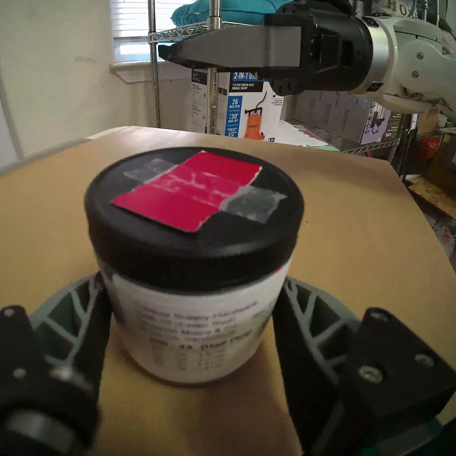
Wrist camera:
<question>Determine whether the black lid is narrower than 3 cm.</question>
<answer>no</answer>
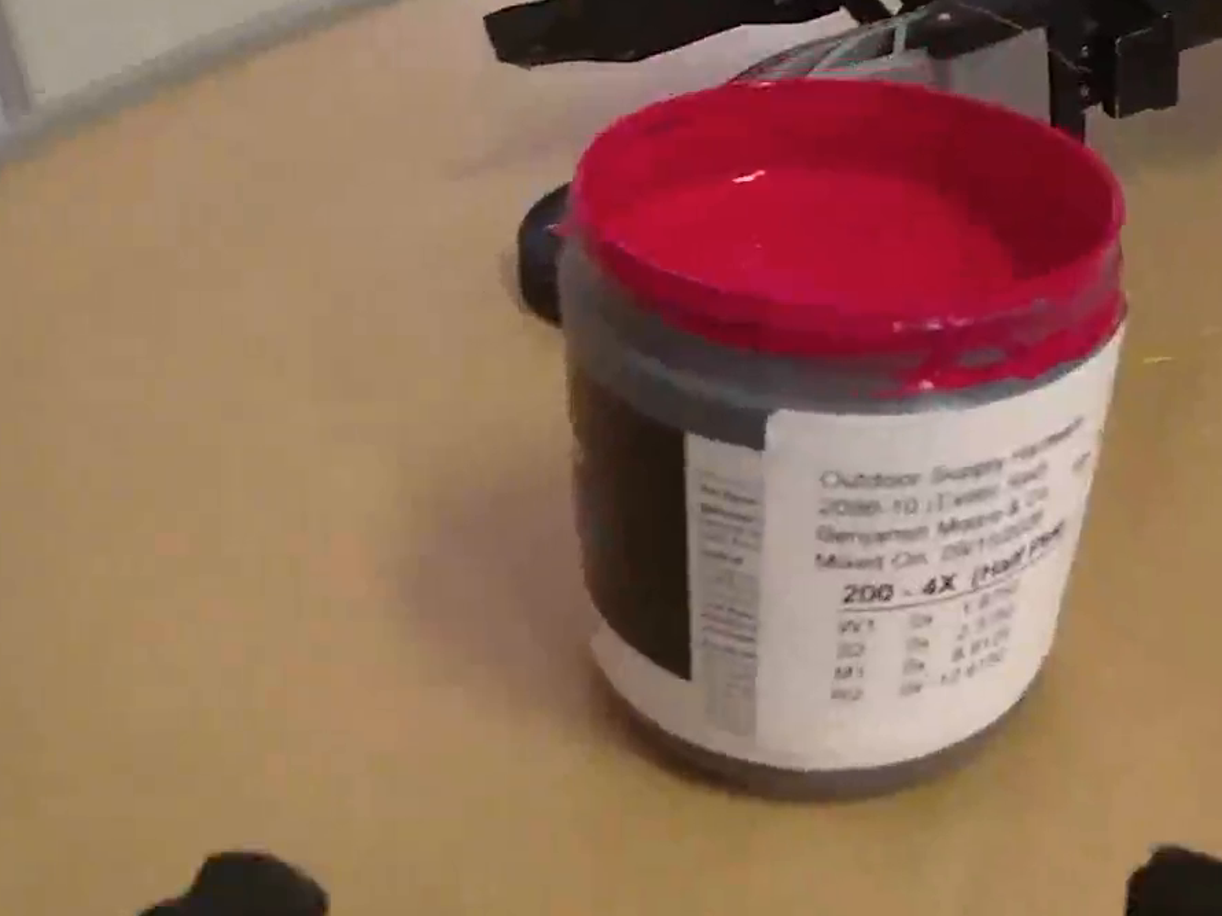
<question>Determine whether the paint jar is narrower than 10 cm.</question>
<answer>yes</answer>
